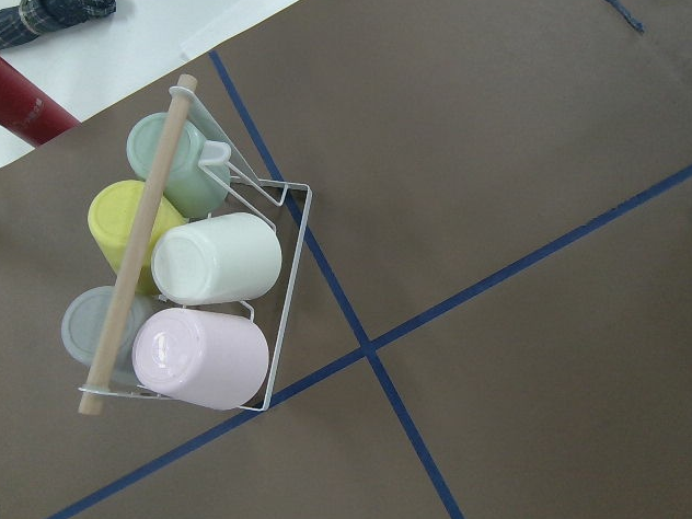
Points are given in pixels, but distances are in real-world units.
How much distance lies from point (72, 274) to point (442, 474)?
1.431 feet

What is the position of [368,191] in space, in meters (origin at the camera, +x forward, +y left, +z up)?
(0.527, -0.023, 0.071)

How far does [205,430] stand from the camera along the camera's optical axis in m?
0.488

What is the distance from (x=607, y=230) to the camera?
47.7 centimetres

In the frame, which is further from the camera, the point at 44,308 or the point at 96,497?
the point at 44,308

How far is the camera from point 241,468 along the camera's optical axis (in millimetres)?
474

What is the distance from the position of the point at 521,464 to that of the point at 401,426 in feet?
0.350

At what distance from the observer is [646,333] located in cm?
44.8

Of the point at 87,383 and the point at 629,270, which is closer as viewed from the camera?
the point at 87,383

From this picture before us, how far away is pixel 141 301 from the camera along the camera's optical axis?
0.376 meters

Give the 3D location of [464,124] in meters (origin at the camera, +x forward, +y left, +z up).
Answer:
(0.530, -0.123, 0.140)

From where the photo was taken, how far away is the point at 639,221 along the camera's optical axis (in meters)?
0.474

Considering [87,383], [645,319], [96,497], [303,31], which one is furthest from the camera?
[303,31]

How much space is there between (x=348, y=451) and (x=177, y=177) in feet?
0.921

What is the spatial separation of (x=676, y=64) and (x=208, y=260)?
495mm

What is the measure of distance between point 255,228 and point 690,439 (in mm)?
399

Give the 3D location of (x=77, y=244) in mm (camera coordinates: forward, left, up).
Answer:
(567, 300, 16)

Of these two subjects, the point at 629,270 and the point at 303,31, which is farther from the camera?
the point at 303,31

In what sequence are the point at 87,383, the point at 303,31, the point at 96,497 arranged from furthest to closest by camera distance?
the point at 303,31
the point at 96,497
the point at 87,383

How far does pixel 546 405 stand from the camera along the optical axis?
17.53 inches

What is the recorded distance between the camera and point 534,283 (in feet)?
1.558

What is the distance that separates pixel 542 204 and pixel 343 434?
0.289 m

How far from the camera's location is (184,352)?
338 millimetres
